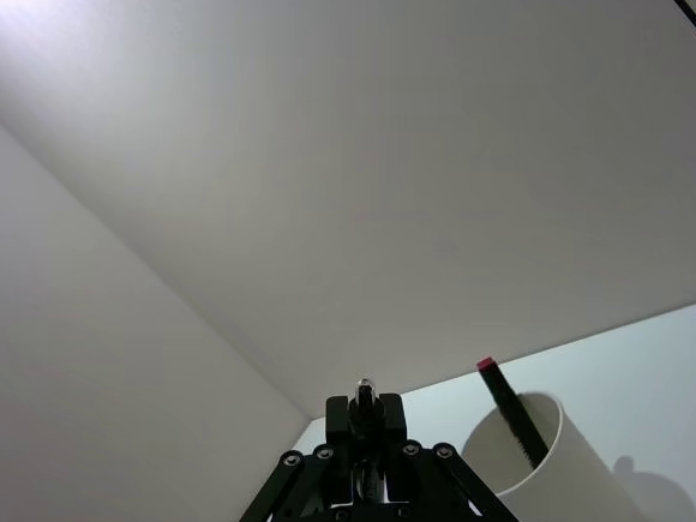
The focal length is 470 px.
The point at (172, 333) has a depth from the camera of 34.0 inches.
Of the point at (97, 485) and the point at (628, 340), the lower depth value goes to the point at (628, 340).
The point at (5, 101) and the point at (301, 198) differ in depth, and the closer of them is the point at (301, 198).
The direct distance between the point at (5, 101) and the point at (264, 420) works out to 27.7 inches.
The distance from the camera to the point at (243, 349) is 36.2 inches.
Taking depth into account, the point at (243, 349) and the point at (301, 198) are 16.9 inches apart.
